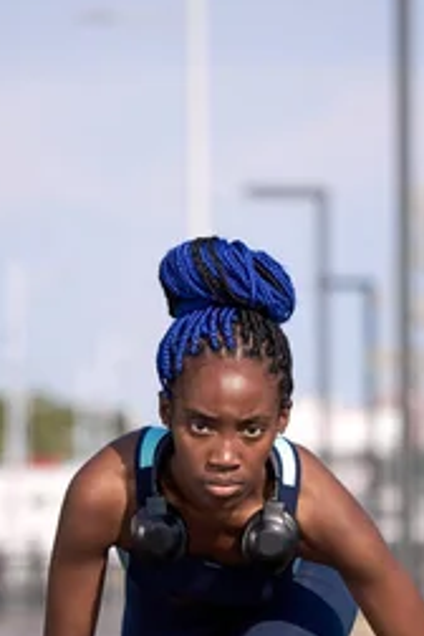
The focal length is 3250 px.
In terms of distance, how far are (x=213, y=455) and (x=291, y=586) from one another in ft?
1.64

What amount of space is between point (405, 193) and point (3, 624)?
2417cm

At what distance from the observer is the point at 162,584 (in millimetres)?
6932

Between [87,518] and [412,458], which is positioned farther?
[412,458]

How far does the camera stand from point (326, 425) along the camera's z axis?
5506 centimetres

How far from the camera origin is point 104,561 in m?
6.83

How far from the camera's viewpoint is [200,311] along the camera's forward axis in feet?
22.3

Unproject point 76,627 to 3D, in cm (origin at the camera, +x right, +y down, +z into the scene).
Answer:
(-29, 65, 686)

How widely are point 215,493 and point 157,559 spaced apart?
0.67ft

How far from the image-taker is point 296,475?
6757mm

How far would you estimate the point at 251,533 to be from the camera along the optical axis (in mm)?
6620

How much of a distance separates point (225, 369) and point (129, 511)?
15.0 inches

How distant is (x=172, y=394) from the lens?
6.72 metres

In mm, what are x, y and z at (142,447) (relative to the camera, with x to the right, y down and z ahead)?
(-146, 273, 6827)

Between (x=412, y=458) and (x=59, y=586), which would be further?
(x=412, y=458)

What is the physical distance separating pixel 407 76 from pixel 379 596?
80.0 ft

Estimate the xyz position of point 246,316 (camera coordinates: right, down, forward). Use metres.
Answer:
(0.07, 0.00, 6.76)

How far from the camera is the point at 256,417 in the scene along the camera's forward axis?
663 cm

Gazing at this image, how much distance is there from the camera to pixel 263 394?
6.64m

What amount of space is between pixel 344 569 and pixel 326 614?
26cm

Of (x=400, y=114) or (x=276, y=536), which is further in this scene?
(x=400, y=114)
